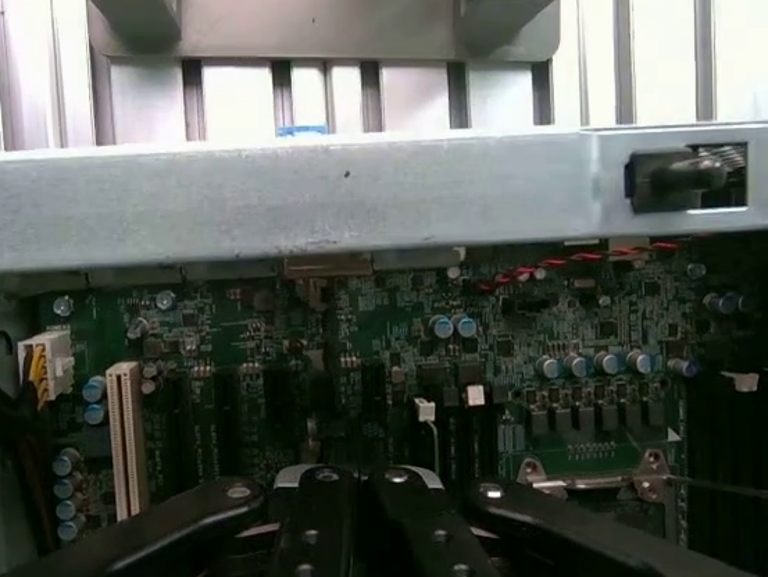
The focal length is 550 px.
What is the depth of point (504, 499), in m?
0.099
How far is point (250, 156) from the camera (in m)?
0.077
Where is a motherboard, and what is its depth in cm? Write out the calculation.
Location: (538, 366)
Edge pixels: (51, 404), (686, 391)
Apparent size = √((686 − 51)² + (404 − 391)²) = 635 px
Real size ≈ 27.5 cm
Distance from the camera = focal length × real size / apparent size = 550 × 27.5 / 635 = 23.8 cm
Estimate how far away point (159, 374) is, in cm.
22.2
